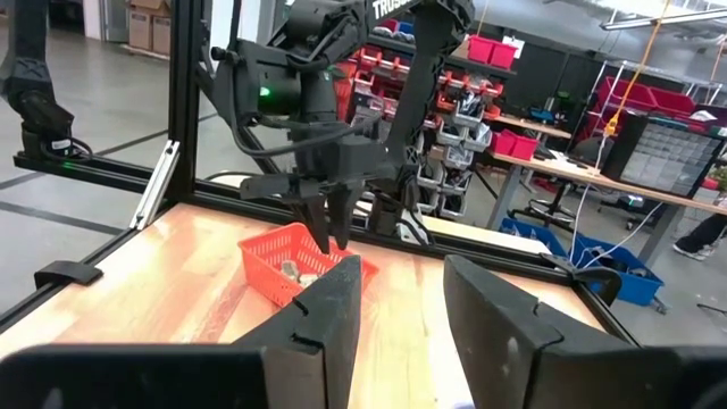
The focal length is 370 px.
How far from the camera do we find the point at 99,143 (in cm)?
273.3

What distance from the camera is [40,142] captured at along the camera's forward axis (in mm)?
602

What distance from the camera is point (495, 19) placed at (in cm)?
434.1

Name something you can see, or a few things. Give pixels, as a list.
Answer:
- bin (264,256)

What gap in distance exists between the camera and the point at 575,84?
417.0 centimetres

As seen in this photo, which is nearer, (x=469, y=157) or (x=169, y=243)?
(x=169, y=243)

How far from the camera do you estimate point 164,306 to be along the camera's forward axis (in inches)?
16.17

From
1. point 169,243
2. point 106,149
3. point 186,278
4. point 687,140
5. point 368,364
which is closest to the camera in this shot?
point 368,364

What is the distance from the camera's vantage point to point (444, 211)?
2.303 meters

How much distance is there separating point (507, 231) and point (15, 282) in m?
2.751

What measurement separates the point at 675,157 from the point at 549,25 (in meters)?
2.921

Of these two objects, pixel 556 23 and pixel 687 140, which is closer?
pixel 687 140

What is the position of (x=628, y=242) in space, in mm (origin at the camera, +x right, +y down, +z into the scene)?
(2151, 287, 2985)

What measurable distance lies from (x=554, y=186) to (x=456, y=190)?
7.297 feet

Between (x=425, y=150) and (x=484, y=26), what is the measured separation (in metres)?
3.018

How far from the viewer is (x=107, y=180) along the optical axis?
626mm

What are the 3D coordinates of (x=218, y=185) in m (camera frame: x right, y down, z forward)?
(-0.272, -0.040, 0.679)

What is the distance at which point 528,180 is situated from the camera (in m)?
3.920
